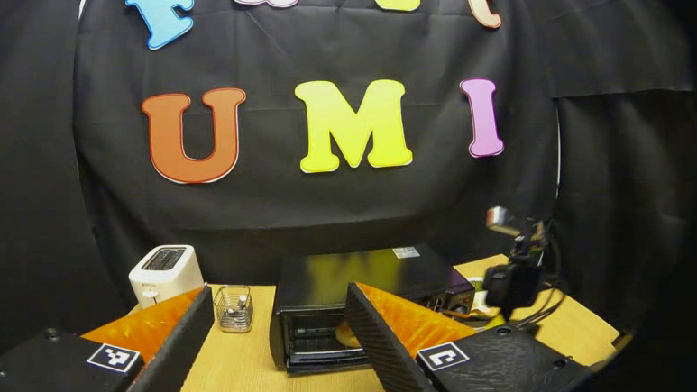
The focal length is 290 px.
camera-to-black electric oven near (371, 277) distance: 0.48 metres
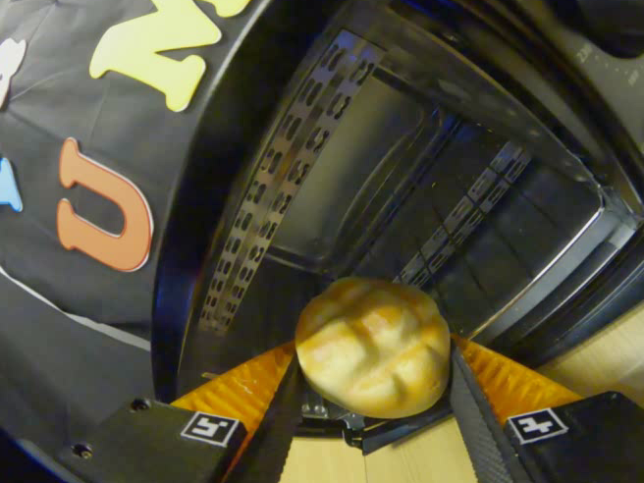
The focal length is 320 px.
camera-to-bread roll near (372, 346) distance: 0.11 metres
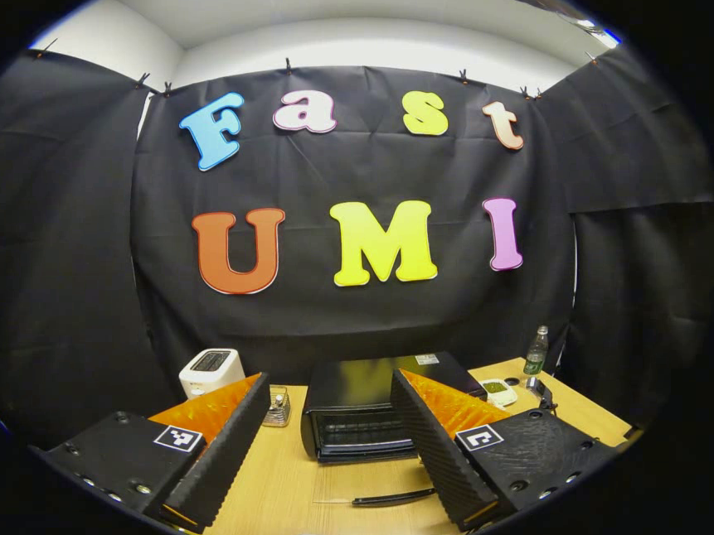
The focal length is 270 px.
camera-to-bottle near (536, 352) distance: 0.56 metres
